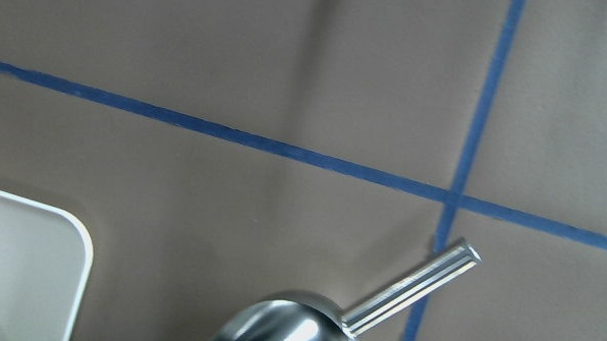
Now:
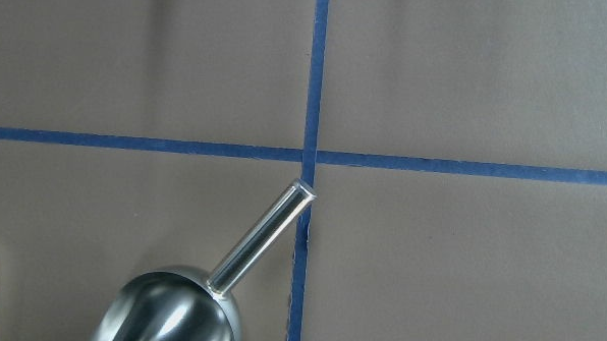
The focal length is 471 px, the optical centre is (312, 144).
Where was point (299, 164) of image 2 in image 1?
[441, 205]
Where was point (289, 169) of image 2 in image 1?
[429, 208]
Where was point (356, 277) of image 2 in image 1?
[474, 329]
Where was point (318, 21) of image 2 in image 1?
[495, 57]
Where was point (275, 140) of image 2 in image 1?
[421, 175]
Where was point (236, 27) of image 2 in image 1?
[404, 43]
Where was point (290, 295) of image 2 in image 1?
[403, 334]
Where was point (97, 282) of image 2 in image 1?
[202, 281]
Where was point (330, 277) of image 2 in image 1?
[447, 324]
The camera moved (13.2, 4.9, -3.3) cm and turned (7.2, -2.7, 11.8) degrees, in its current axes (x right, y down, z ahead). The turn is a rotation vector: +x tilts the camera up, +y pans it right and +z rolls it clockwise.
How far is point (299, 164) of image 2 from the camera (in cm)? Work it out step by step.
Match in image 1: (441, 205)
Lens distortion: small
Corrected for the turn = (441, 205) rotated by (-7.2, 2.7, -11.8) degrees = (484, 236)
Shift in x = 484 - 299 = 185 px
Pixels from centre = 484 - 312 = 172 px
Depth = (focal length * move right - pixels from centre * move ahead) / shift = (471 * 13.2 - 172 * (-3.3)) / 185 = (6217.2 - (-567.6)) / 185 = 6784.8 / 185 = 36.7 cm
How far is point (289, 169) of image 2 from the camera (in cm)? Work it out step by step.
Match in image 1: (429, 208)
Lens distortion: small
Corrected for the turn = (429, 208) rotated by (-7.2, 2.7, -11.8) degrees = (473, 242)
Shift in x = 473 - 289 = 184 px
Pixels from centre = 473 - 312 = 161 px
Depth = (focal length * move right - pixels from centre * move ahead) / shift = (471 * 13.2 - 161 * (-3.3)) / 184 = (6217.2 - (-531.3)) / 184 = 6748.5 / 184 = 36.7 cm
